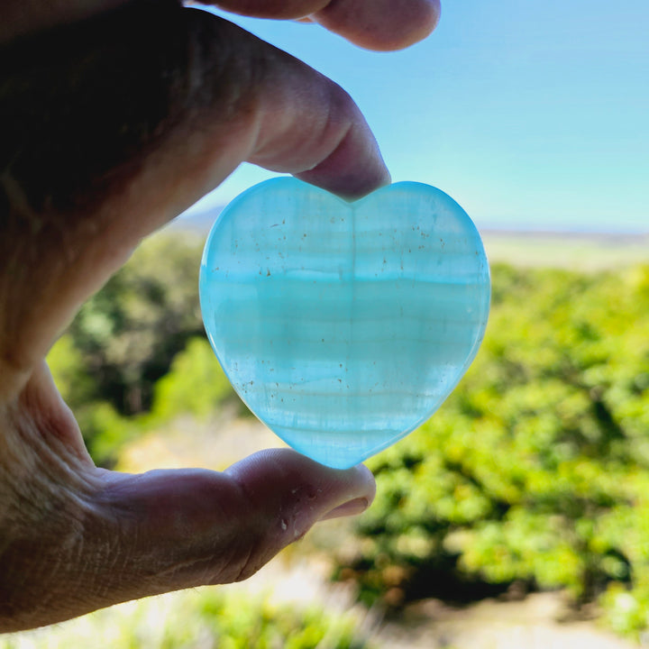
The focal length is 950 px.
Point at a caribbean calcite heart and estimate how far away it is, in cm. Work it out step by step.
Position in the image: (342, 310)
Endpoints: (202, 305), (486, 315)
Apparent size = sqrt((486 - 202)**2 + (315 - 305)**2) = 284 px
Physical size ~ 6.1 cm
Depth = focal length * physical size / apparent size = 950 * 6.1 / 284 = 20.4 cm
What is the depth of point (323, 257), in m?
0.201
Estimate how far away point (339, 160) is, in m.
0.201
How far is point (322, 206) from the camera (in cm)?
20.4
